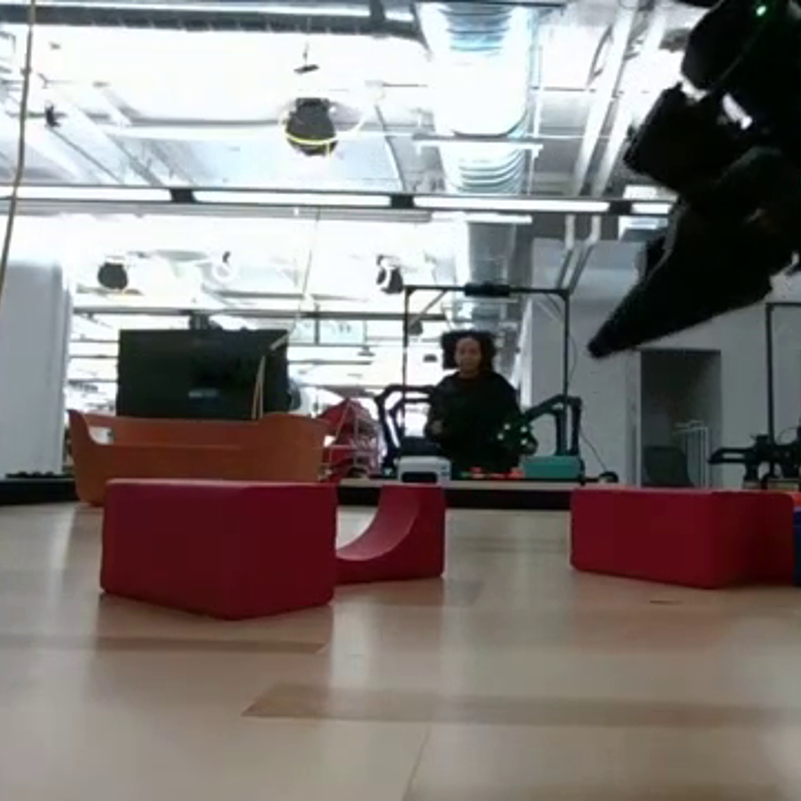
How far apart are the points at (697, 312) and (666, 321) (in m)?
0.016
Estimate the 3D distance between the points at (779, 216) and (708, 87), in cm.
9.7
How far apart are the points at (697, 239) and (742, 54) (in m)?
0.124
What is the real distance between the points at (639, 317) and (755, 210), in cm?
7.5
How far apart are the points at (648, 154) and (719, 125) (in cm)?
5.0
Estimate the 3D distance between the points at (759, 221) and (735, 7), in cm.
14.9
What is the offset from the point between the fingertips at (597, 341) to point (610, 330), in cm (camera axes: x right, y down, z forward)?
0.4, -0.4, -2.1
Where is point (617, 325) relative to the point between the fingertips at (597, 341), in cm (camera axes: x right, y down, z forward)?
0.7, -0.6, -2.2
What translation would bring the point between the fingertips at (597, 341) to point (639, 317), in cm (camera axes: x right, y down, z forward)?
1.8, -1.0, -2.5
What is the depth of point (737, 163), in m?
0.307
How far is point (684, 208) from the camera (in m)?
0.349
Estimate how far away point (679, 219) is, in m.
0.357
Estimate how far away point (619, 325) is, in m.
0.371
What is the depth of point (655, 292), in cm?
36.6
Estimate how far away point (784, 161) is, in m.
0.308
